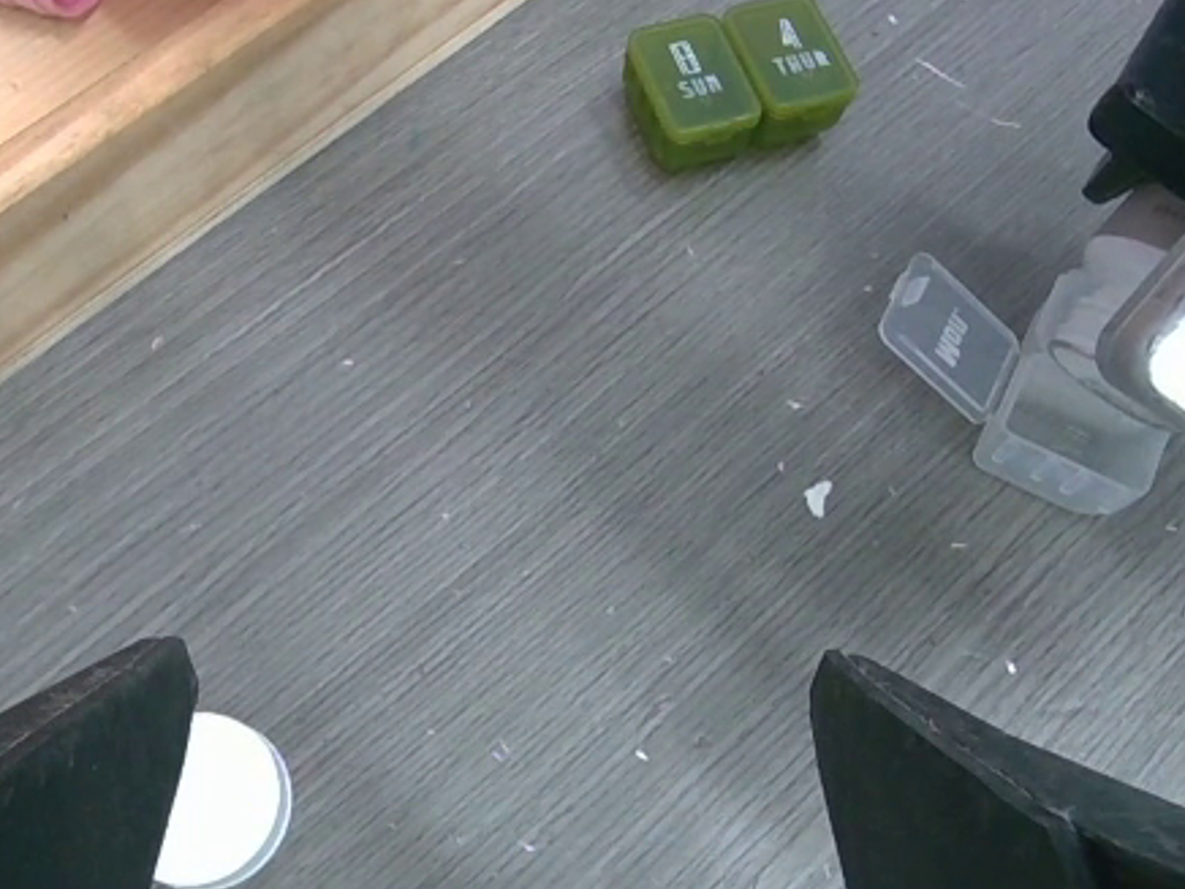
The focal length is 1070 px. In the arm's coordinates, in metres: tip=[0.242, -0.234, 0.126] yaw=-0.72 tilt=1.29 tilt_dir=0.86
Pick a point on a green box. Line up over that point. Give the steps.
Green box: at (691, 93)
Going straight down, the gripper lands at: (505, 803)
Gap right in the picture: about 0.050 m
Gap up in the picture: about 0.189 m
Picture right, in the arm's axes = (cos(yaw), sin(yaw)) = (cos(-0.72), sin(-0.72)) = (0.752, -0.659)
Picture up, in the arm's axes = (-sin(yaw), cos(yaw)) = (0.659, 0.752)
Move = gap right * picture right + gap up * picture up = 0.050 * (0.752, -0.659) + 0.189 * (0.659, 0.752) = (0.162, 0.109) m
Goal = tip + move = (0.242, -0.234) + (0.162, 0.109) = (0.404, -0.125) m
Distance to move = sqrt(0.162^2 + 0.109^2) = 0.195 m
Lined up before moving (within 0.02 m)? 0.195 >= 0.02, so no
